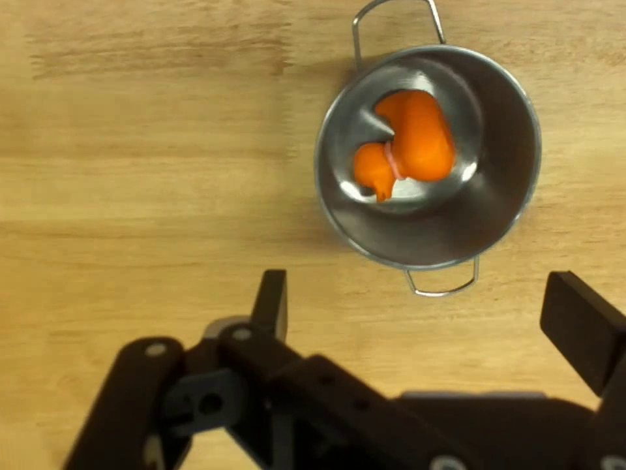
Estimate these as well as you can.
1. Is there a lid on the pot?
No, the pot is open.
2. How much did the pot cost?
I can't tell the pot's price from a photo.
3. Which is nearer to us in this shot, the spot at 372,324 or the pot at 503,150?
The pot at 503,150 is nearer.
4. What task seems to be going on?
The gripper seems to be putting an orange toy into a metal pot or taking it out.
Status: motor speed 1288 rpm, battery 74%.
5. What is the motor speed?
The motor speed is 1288 rpm.
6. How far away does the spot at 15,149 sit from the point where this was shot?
It's about 10.7 inches away.
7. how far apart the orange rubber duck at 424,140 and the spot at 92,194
I'd say 7.5 inches.
